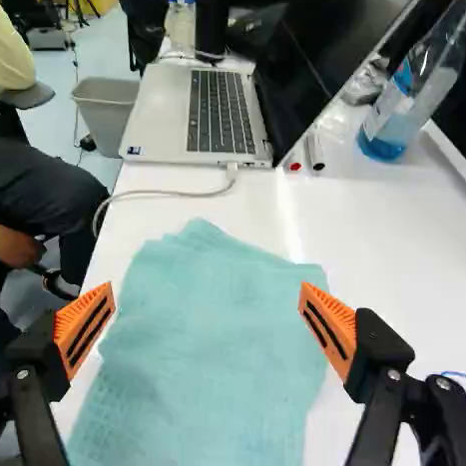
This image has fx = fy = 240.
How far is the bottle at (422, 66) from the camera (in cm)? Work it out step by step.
Physical size ≈ 7.3 cm
Edges: (405, 55), (452, 87)
Apparent size = √((452 - 405)² + (87 - 55)²) = 57 px
Distance from the camera = focal length × physical size / apparent size = 240 × 7.3 / 57 = 30.7 cm
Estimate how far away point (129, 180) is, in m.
0.323
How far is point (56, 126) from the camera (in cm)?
166.1
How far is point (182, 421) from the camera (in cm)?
15.9
